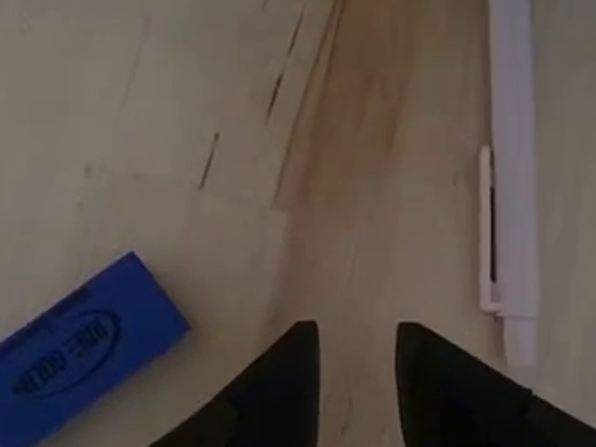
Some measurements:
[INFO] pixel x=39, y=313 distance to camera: 0.124 m
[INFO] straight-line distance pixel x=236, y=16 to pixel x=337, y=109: 0.032 m
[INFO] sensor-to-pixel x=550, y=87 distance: 0.141 m
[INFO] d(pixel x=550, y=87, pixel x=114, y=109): 0.104 m
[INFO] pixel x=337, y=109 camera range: 0.136 m
